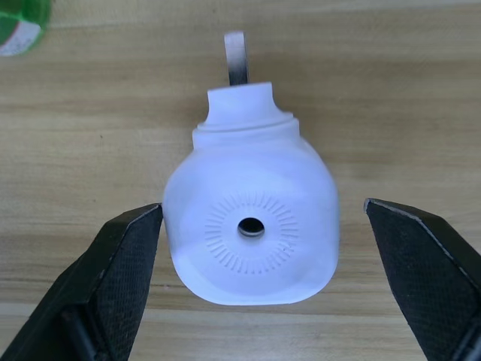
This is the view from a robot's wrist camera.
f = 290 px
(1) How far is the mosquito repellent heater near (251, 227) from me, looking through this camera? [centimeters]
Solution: 9.6cm
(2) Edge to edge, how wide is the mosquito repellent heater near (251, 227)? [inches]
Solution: 1.9in
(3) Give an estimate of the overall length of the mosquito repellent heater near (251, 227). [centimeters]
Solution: 7.1cm
